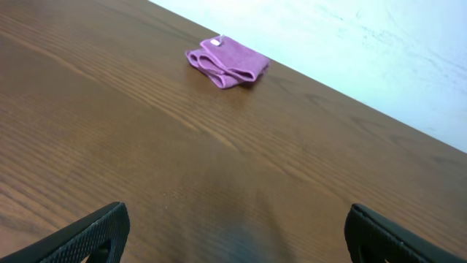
estimated depth of the purple cloth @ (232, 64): 43cm
